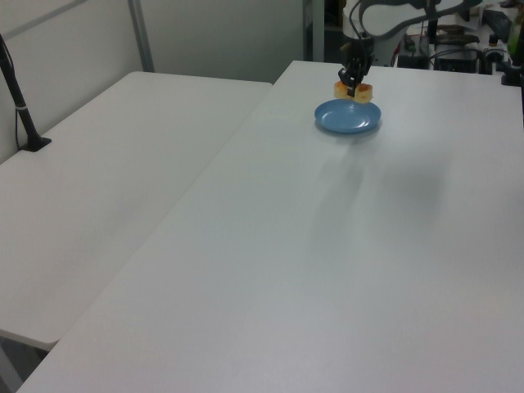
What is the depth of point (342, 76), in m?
1.29
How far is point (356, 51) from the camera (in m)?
1.25
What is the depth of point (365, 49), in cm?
124.5
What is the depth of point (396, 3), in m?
1.03
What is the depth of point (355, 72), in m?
1.31
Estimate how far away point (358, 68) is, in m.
1.29
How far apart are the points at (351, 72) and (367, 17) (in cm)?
24.4
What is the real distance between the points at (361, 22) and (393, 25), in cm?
7.1
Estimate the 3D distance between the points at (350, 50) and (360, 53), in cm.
2.8
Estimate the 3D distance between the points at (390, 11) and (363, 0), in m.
0.13
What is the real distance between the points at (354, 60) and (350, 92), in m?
0.10
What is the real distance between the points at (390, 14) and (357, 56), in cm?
21.9
